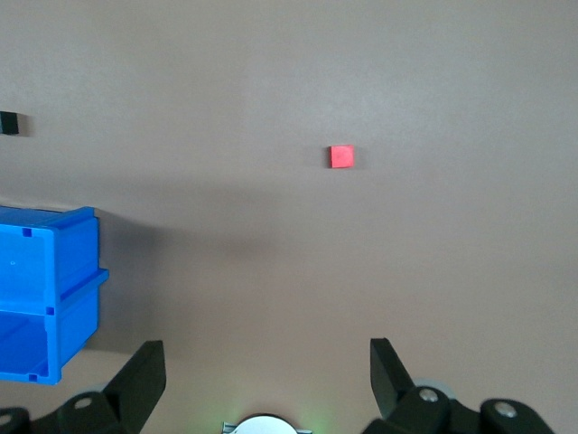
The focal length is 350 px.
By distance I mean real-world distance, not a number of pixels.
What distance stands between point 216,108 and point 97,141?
21.5 cm

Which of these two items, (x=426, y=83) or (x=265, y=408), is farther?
(x=265, y=408)

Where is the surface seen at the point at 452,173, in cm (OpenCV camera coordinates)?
(27.3, -7.7, 58.8)

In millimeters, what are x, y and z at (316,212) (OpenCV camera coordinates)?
(44, -11, 610)

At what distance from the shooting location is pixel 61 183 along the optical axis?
0.616 meters

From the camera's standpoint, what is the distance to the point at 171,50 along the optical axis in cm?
56.3

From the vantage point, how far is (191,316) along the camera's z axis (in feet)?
2.168

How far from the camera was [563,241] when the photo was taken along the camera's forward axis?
0.605 m

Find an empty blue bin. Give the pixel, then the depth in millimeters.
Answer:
[54, 298], 507 millimeters

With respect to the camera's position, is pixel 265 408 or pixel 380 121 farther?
pixel 265 408

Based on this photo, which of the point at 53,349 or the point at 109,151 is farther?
the point at 109,151

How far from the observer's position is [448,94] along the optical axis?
562 mm

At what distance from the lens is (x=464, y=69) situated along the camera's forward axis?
553 millimetres

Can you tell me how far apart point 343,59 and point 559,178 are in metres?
0.414

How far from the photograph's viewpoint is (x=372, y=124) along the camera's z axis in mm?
576

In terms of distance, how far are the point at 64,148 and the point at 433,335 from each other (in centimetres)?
74.5

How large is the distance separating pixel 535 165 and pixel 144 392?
66.4 centimetres

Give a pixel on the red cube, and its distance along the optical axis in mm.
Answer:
(341,157), 568 mm

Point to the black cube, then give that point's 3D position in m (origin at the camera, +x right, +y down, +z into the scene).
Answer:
(7, 122), at (-0.471, -0.159, 0.576)

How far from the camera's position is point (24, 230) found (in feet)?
1.579
